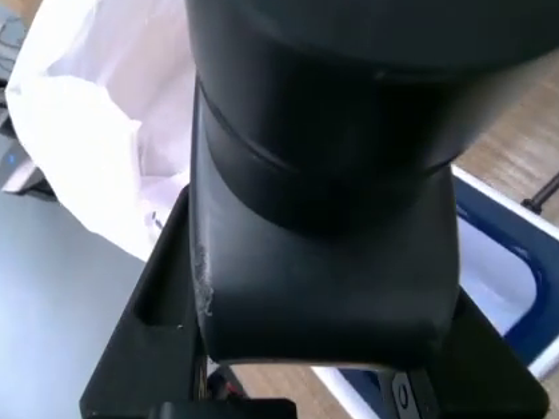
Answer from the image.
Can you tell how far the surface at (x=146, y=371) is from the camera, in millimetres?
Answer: 76 mm
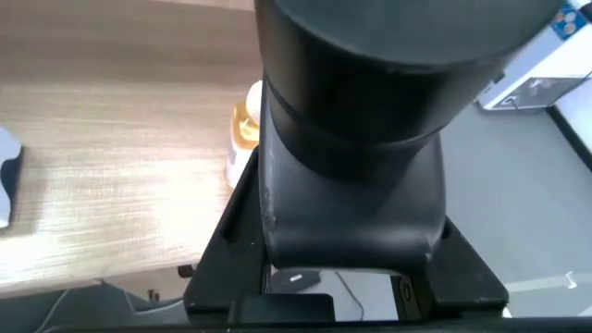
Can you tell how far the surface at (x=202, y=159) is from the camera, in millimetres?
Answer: 453 mm
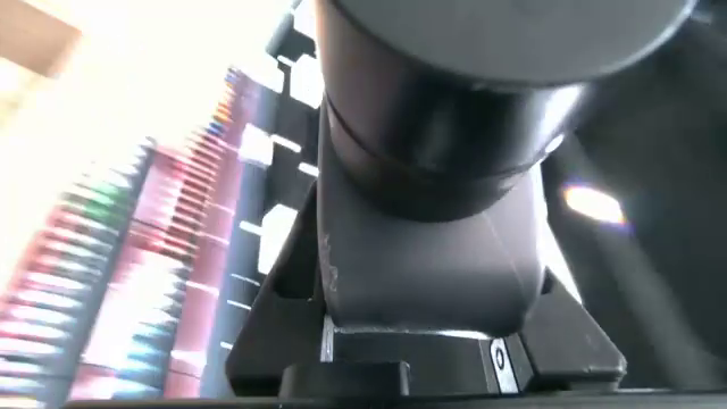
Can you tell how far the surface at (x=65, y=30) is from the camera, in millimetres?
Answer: 664 mm
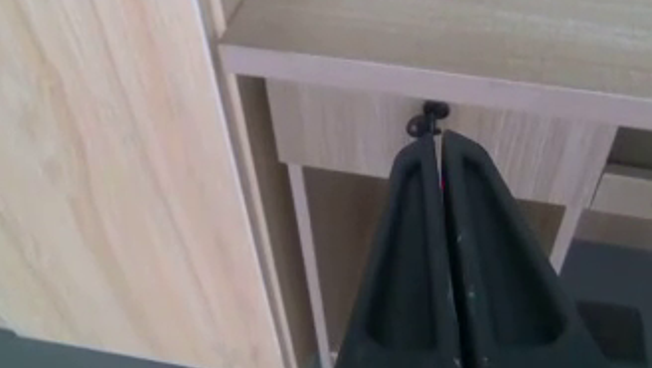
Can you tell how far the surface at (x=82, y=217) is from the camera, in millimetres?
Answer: 676 mm
